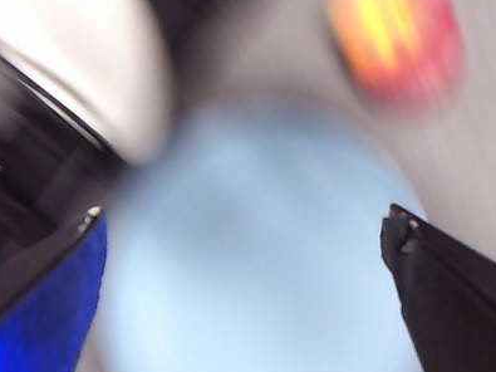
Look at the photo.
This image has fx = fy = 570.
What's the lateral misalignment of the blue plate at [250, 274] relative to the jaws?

Right by 0.002 m.

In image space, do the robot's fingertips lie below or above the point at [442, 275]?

Above.

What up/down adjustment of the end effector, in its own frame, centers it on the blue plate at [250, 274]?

Down by 0.145 m.

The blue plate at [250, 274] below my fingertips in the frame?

Yes.

